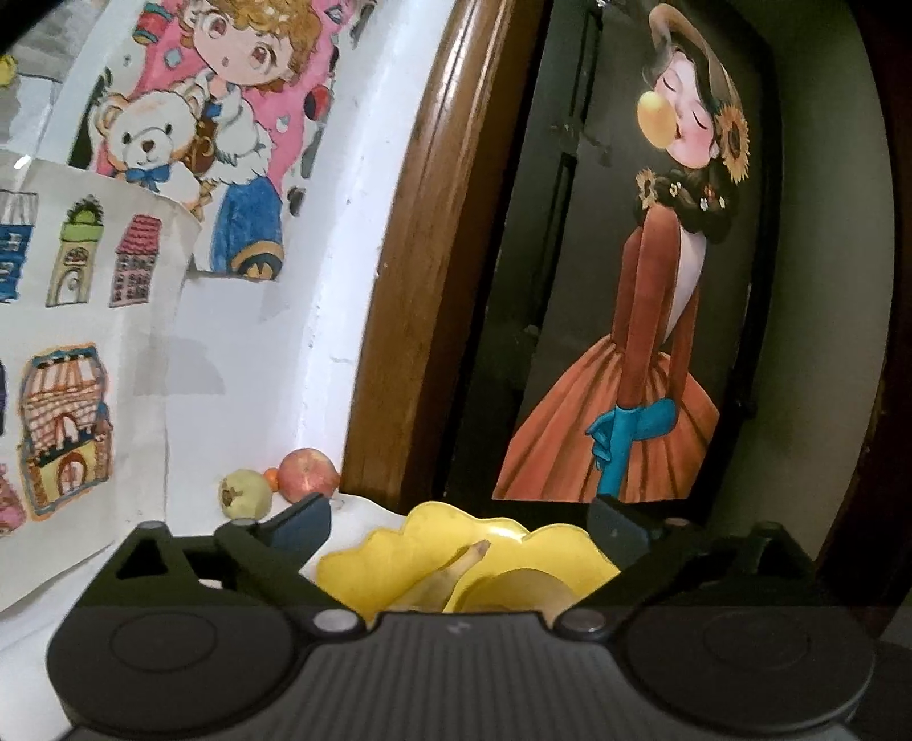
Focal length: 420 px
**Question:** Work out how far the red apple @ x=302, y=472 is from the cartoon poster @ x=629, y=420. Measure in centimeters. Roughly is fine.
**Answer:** 65

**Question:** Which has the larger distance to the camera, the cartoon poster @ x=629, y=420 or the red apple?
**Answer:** cartoon poster

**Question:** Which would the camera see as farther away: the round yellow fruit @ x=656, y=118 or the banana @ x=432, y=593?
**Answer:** round yellow fruit

